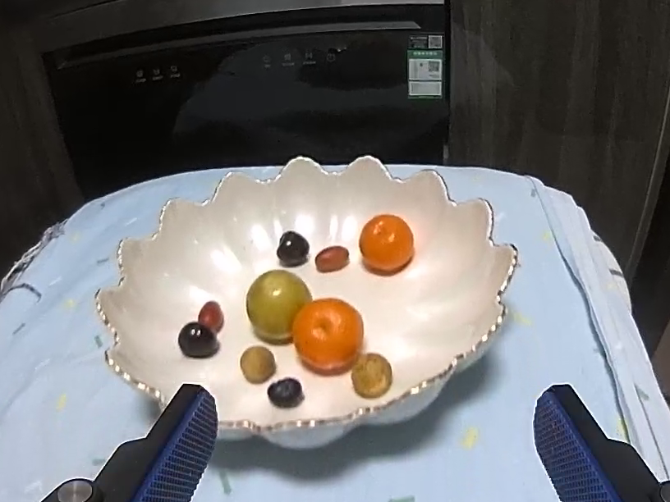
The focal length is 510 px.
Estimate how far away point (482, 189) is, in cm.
50.0
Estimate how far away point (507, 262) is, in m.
0.32
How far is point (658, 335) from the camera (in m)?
0.70
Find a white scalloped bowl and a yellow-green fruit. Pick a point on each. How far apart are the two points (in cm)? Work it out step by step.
White scalloped bowl: at (433, 316), depth ≈ 35.8 cm
Yellow-green fruit: at (278, 294), depth ≈ 33.6 cm
Gap in the image plane ≈ 10.7 cm
Depth gap = 35.8 - 33.6 = 2.2 cm
Total distance = sqrt(gap in the image plane^2 + depth gap^2) = sqrt(10.7^2 + 2.2^2) = 10.9 cm
